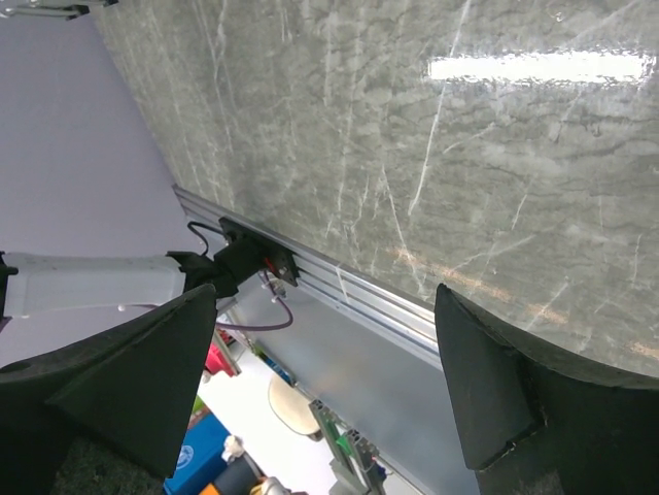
[INFO] depth of the table @ (x=412, y=124): 292 millimetres
[INFO] depth of the rail @ (x=350, y=299): 525 millimetres
[INFO] depth of the point at (x=439, y=60): 249 millimetres
